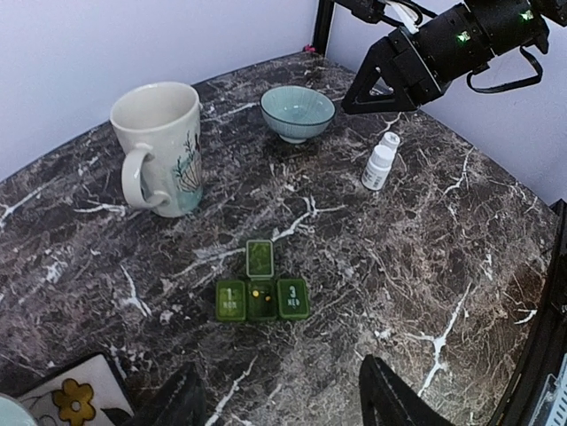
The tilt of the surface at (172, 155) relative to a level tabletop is 87 deg.
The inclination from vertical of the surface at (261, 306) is 74 deg.
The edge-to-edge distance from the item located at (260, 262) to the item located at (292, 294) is 1.1 centimeters.
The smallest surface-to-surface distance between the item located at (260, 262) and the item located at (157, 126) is 8.3 centimeters.
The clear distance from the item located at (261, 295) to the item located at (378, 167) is 20.1 centimeters.
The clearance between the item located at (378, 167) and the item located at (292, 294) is 18.2 centimeters.
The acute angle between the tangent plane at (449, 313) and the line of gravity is 90 deg.
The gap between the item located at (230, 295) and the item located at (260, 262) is 1.0 centimeters.
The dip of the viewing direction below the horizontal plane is 51 deg.
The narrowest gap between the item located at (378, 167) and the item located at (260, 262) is 17.3 centimeters.
